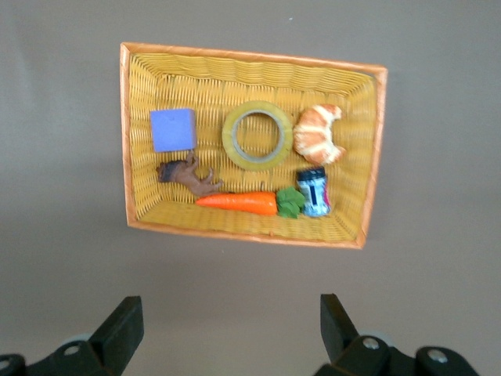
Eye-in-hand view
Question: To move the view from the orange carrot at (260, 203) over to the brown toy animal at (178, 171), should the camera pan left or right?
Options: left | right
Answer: left

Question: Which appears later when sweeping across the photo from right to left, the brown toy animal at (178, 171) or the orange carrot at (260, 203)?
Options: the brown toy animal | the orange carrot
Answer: the brown toy animal

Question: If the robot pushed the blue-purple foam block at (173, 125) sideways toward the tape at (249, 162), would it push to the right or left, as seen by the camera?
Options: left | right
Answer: right

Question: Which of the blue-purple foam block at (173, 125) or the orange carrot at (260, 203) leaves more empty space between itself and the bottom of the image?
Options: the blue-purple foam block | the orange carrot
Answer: the blue-purple foam block

